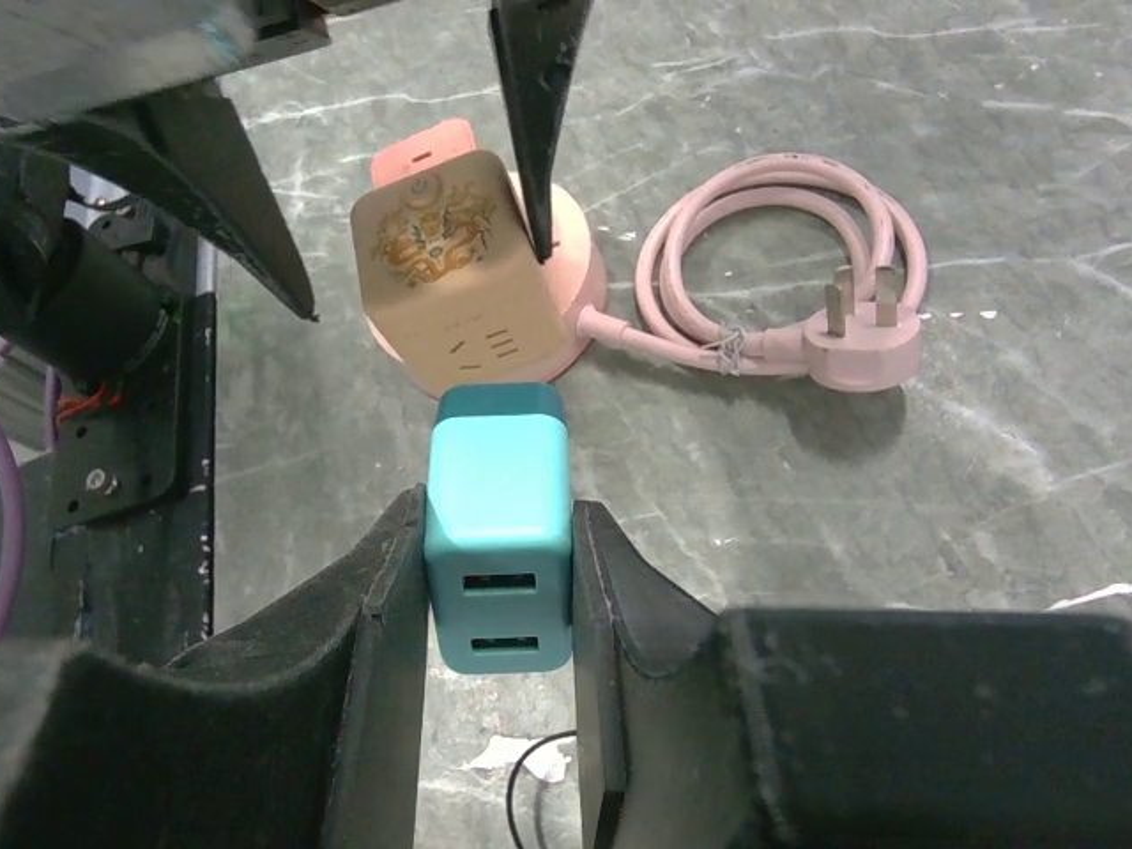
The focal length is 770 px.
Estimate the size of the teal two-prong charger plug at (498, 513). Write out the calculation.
Real size ≈ 5.6 cm
Edges: (498, 384), (498, 673)
Apparent size = 673 − 384 = 289 px
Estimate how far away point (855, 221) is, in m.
0.302
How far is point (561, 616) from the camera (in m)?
0.138
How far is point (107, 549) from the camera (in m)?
0.346
